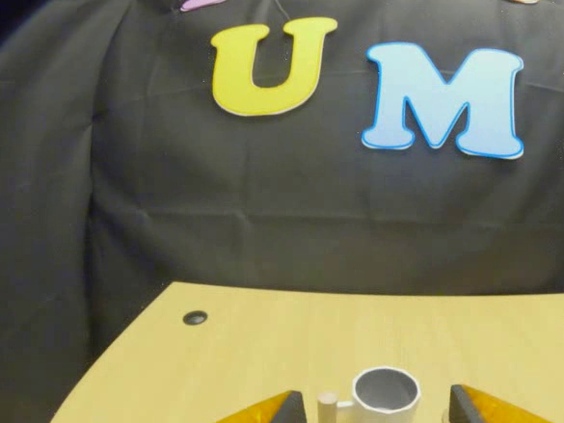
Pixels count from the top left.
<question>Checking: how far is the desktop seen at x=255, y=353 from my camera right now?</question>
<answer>512 mm</answer>
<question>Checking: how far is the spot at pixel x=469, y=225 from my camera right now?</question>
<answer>627 mm</answer>
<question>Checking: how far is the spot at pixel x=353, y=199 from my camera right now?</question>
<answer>694 mm</answer>
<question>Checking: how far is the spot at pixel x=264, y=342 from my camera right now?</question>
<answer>544 mm</answer>
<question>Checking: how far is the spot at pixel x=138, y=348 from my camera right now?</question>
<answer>534 mm</answer>
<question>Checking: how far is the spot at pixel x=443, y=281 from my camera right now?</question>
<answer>667 mm</answer>
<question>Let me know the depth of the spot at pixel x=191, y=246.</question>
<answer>839 mm</answer>
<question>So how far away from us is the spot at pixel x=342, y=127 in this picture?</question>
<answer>665 mm</answer>
